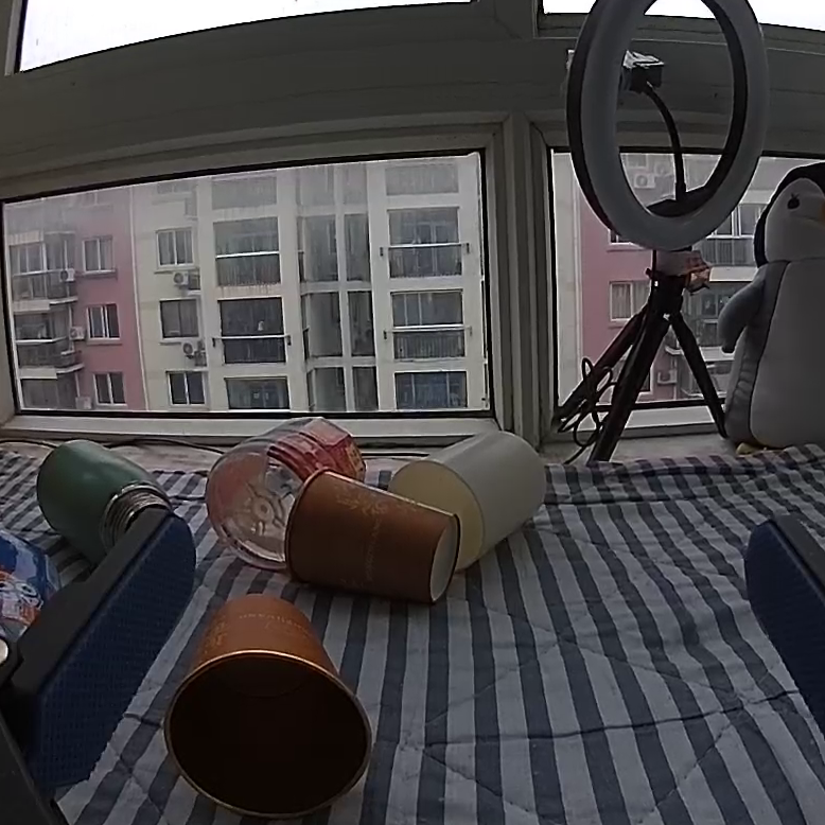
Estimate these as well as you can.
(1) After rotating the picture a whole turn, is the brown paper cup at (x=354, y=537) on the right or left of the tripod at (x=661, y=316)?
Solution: Left
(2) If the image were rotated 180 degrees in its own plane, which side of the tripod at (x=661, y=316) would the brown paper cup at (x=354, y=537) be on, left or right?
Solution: Right
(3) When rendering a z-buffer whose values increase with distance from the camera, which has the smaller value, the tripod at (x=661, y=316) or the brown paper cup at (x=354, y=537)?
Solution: The brown paper cup
